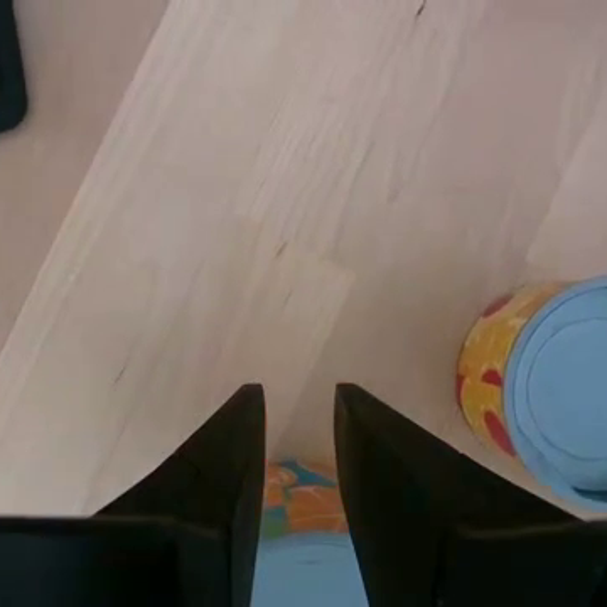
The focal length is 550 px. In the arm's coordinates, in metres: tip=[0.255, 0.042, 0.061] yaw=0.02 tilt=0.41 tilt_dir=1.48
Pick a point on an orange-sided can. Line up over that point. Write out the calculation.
Orange-sided can: pixel (292, 491)
Where the gripper would land: (267, 380)
Error right in the image ≈ 0.004 m
Error up in the image ≈ -0.029 m
Image right, in the arm's axes = (cos(yaw), sin(yaw)) = (cos(0.02), sin(0.02)) = (1.000, 0.020)
Image up, in the arm's axes = (-sin(yaw), cos(yaw)) = (-0.020, 1.000)
Move = error right · image right + error up · image up = 0.004 · (1.000, 0.020) + (-0.029) · (-0.020, 1.000) = (0.005, -0.029) m
New position = tip + move = (0.255, 0.042) + (0.005, -0.029) = (0.260, 0.013) m
Length of the move = √(0.005² + (-0.029)²) = 0.029 m
Lined up before the move (within 0.02 m)? 0.029 ≥ 0.02, so no
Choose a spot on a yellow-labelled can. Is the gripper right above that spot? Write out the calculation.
Yellow-labelled can: pixel (604, 388)
Where the gripper would land: (267, 380)
Error right in the image ≈ 0.095 m
Error up in the image ≈ -0.002 m
Image right, in the arm's axes = (cos(yaw), sin(yaw)) = (cos(0.02), sin(0.02)) = (1.000, 0.020)
Image up, in the arm's axes = (-sin(yaw), cos(yaw)) = (-0.020, 1.000)
Move = error right · image right + error up · image up = 0.095 · (1.000, 0.020) + (-0.002) · (-0.020, 1.000) = (0.095, 0.000) m
New position = tip + move = (0.255, 0.042) + (0.095, 0.000) = (0.350, 0.042) m
Length of the move = √(0.095² + 0.000²) = 0.095 m
Lined up (within 0.02 m)? 0.095 ≥ 0.02, so no
